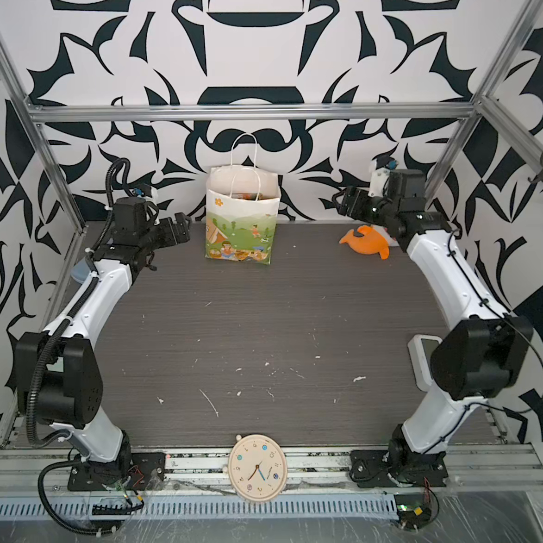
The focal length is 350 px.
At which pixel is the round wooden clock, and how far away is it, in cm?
(256, 458), 75.0 cm
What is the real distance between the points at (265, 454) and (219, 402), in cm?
15.9
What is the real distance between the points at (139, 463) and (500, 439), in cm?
82.7
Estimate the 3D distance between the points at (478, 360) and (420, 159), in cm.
79.5
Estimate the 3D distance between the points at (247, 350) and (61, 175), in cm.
79.3
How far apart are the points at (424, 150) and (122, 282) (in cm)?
96.7
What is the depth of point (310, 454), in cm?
78.5
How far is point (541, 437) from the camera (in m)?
0.760
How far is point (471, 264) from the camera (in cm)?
97.3
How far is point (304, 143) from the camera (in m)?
1.048
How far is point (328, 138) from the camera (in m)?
1.038
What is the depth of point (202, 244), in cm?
109.2
